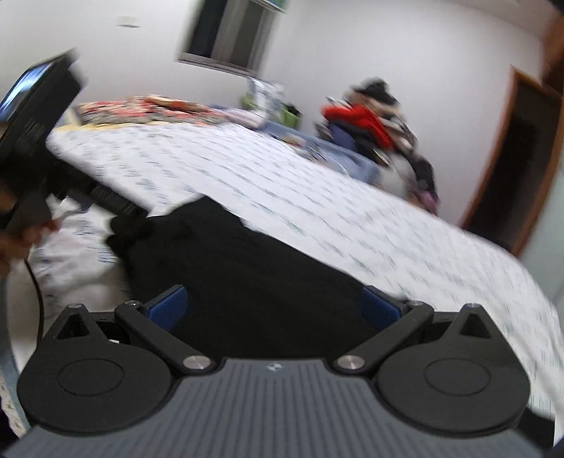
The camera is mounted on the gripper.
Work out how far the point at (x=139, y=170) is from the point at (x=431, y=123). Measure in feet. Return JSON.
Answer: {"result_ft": 9.0}
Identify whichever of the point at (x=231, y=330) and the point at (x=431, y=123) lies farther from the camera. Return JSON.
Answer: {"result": "point at (x=431, y=123)"}
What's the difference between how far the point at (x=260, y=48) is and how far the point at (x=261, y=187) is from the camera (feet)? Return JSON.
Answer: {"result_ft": 7.0}
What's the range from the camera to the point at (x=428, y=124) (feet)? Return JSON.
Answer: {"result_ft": 7.4}
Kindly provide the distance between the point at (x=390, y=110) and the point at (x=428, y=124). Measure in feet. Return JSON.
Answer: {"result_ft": 1.6}
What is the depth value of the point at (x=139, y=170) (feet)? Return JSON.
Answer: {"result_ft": 1.4}
